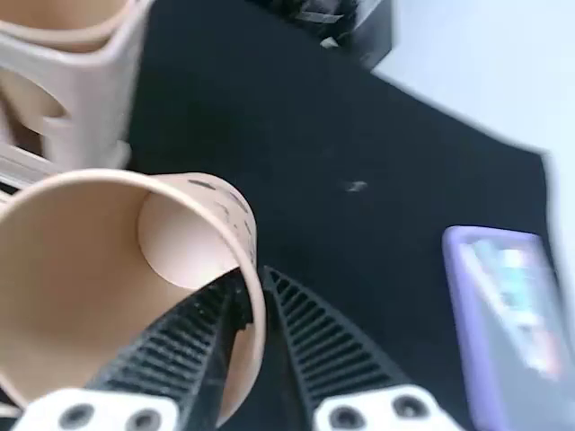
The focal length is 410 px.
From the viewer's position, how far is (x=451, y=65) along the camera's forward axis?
0.987 metres

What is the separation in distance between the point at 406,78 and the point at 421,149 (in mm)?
753

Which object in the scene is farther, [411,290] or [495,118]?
[495,118]

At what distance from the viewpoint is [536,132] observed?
765 millimetres

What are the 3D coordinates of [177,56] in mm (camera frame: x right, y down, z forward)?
(-95, -138, 369)

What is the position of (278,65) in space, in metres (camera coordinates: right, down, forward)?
(-0.004, -0.146, 0.413)

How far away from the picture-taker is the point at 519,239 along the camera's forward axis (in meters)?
0.439

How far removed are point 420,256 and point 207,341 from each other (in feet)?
1.097

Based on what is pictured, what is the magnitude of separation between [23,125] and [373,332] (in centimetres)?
29.2

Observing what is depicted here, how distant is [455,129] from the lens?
0.485m

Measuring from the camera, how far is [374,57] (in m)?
1.236

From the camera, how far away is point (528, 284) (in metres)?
0.420

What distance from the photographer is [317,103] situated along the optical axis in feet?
1.363

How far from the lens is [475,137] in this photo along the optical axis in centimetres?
49.5

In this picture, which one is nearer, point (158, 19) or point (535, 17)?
point (158, 19)

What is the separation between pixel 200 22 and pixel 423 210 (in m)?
0.288

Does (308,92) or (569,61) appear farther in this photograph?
(569,61)
